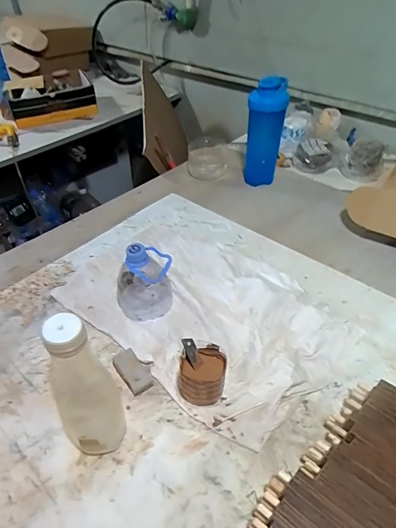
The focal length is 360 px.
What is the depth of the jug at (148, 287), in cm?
61.7
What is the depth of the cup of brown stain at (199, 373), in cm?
51.2
